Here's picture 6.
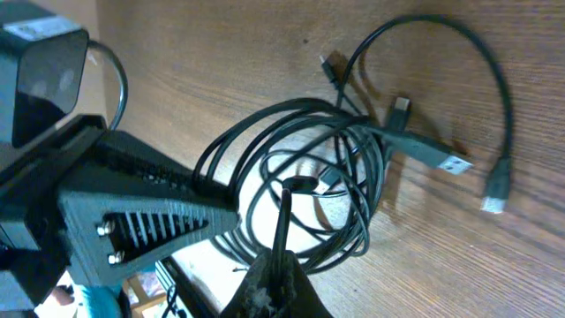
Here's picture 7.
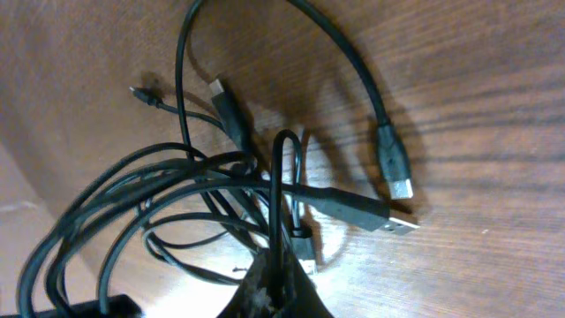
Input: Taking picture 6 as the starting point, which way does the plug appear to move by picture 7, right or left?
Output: Left.
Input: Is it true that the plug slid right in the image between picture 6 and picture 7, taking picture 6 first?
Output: No.
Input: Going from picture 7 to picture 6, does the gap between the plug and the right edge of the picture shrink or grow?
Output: Shrink.
